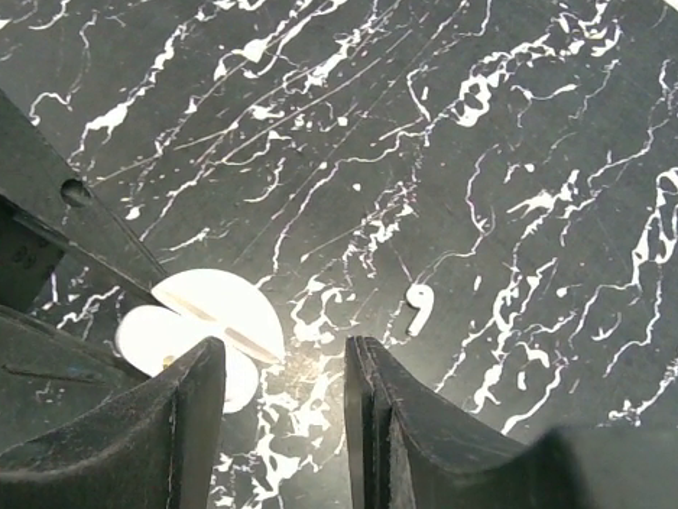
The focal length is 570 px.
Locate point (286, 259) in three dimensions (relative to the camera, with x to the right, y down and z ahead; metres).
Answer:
(-0.034, 0.003, 0.366)

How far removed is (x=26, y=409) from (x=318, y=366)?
174 millimetres

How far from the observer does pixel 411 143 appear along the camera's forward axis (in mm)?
401

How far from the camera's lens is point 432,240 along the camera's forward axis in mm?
385

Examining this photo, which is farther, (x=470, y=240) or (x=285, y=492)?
(x=470, y=240)

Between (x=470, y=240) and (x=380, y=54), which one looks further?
(x=380, y=54)

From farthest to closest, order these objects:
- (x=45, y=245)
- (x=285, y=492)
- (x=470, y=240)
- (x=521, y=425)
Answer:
(x=470, y=240) → (x=521, y=425) → (x=285, y=492) → (x=45, y=245)

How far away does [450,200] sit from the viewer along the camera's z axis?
1.293 feet

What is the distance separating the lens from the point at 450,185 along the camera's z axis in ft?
1.303

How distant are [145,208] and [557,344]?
11.14 inches

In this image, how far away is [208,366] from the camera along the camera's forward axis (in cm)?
12.1

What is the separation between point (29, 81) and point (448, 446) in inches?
15.56

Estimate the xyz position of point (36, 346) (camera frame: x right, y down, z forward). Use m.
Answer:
(-0.090, 0.027, 0.164)

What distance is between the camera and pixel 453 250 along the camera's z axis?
385mm

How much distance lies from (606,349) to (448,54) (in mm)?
235

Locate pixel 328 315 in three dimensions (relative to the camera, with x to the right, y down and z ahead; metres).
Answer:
(-0.007, 0.039, 0.360)

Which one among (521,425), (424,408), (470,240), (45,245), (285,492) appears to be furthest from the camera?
(470,240)

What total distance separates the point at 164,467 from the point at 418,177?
0.335 metres

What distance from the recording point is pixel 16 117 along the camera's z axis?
0.147 m

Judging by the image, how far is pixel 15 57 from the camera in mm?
375

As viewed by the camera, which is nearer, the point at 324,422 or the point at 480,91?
the point at 324,422

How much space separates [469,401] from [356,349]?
252 millimetres

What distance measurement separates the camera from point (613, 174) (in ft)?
1.375
